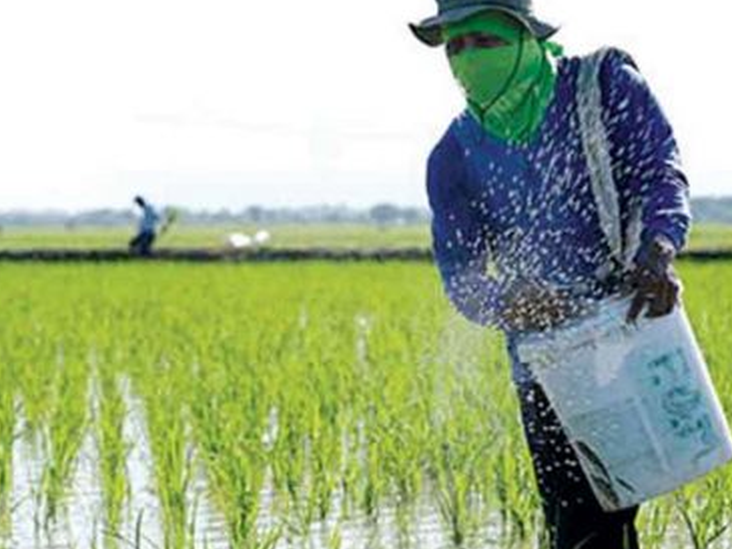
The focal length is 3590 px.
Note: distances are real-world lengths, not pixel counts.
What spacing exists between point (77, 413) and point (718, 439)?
582cm

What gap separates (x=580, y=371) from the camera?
5302 mm

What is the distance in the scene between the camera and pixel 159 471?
8.32 m

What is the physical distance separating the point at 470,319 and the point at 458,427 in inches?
162

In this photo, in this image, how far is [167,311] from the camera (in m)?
21.3

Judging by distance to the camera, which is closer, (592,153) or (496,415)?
(592,153)

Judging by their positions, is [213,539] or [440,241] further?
[213,539]

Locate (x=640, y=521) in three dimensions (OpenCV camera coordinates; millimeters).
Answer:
(559, 504, 7293)

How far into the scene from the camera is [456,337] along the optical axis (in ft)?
32.4

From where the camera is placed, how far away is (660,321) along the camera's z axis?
5.27 metres

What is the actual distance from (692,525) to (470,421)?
2823mm

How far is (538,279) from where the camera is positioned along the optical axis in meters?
5.51

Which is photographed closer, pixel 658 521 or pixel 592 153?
pixel 592 153

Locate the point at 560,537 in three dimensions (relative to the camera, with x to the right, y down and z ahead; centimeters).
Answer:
(31, 42, 571)

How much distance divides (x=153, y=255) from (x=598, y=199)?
3678 centimetres

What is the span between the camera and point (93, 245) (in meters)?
60.1

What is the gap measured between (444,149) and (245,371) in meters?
7.72

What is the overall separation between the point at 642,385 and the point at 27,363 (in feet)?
30.8

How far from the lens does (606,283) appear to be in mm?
5488

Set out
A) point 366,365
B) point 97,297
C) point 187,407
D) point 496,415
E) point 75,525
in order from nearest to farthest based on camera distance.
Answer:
point 75,525 < point 496,415 < point 187,407 < point 366,365 < point 97,297

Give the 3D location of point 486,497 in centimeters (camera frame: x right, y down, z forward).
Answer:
(27, 51, 818)

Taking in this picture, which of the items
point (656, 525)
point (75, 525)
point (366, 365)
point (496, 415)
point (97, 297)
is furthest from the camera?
point (97, 297)

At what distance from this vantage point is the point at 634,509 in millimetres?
5631
